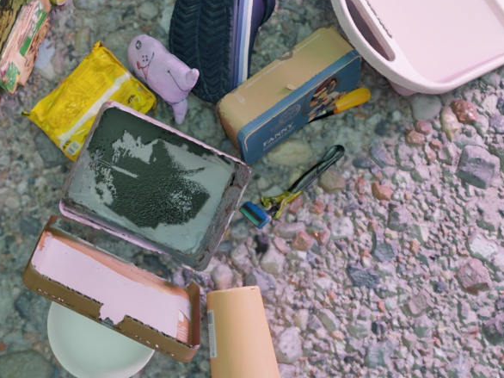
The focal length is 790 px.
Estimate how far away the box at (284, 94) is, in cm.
89.3
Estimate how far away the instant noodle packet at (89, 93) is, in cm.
91.4
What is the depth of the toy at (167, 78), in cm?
91.1
